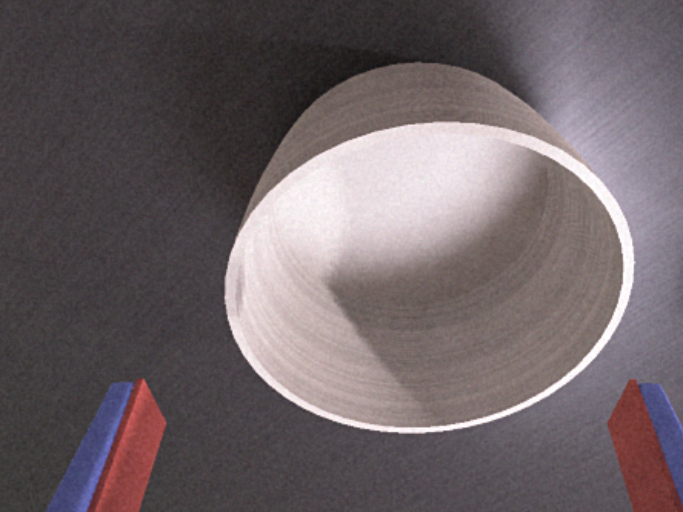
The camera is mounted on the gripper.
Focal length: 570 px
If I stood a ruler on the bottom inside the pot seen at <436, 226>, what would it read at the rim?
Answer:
5 centimetres
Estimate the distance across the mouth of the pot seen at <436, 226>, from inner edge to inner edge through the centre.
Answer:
10 centimetres
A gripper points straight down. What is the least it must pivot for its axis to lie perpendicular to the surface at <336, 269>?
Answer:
0 degrees
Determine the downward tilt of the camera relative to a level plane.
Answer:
53 degrees
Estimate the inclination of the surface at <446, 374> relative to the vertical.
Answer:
5 degrees
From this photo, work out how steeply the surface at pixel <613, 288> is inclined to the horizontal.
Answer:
88 degrees
